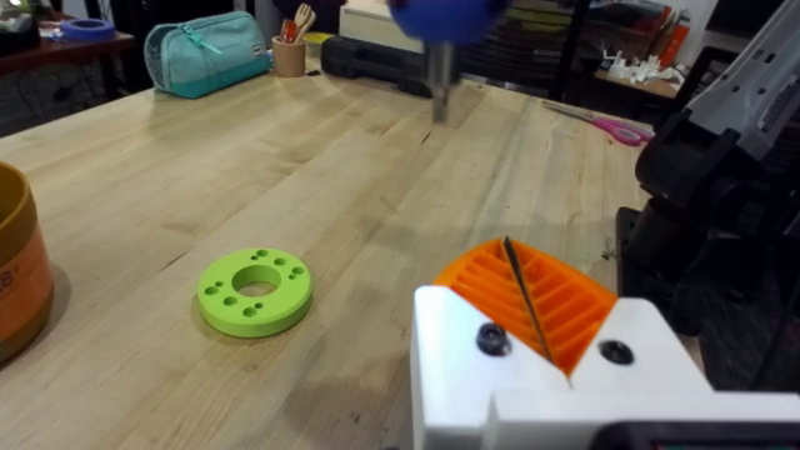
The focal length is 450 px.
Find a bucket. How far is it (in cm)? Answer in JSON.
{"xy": [19, 270], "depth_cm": 28.7}
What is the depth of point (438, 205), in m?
0.530
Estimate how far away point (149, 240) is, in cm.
41.5
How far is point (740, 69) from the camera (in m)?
0.364
